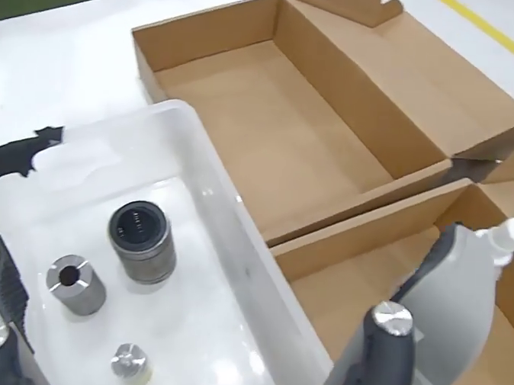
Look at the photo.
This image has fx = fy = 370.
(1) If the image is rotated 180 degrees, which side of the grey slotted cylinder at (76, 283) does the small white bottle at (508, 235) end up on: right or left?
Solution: left
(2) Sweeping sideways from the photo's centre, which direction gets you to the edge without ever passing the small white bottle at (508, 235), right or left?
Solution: left
